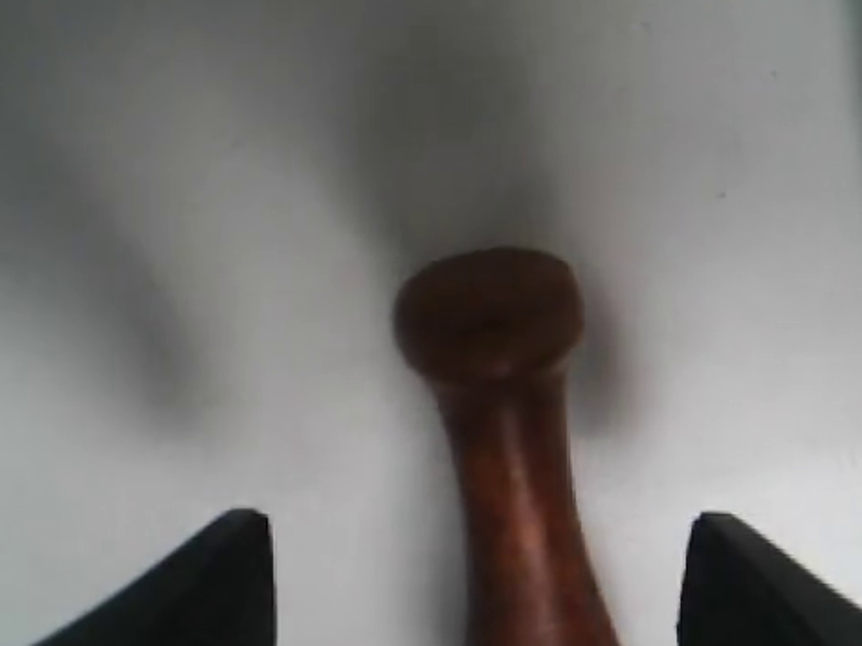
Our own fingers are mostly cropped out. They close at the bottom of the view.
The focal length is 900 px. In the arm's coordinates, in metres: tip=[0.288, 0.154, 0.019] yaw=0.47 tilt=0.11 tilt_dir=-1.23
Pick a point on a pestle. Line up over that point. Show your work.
Pestle: at (523, 573)
Spot straight below the gripper: (477, 595)
Gap right in the picture ≈ 0.006 m
Gap up in the picture ≈ 0.004 m
Picture right, in the arm's axes = (cos(yaw), sin(yaw)) = (cos(0.47), sin(0.47)) = (0.892, 0.453)
Picture up, in the arm's axes = (-sin(yaw), cos(yaw)) = (-0.453, 0.892)
Move = gap right × picture right + gap up × picture up = 0.006 × (0.892, 0.453) + 0.004 × (-0.453, 0.892) = (0.004, 0.006) m
Goal = tip + move = (0.288, 0.154) + (0.004, 0.006) = (0.292, 0.160) m
Length of the move = √(0.004² + 0.006²) = 0.007 m
Lined up before moving (within 0.02 m)? 0.007 < 0.02, so yes
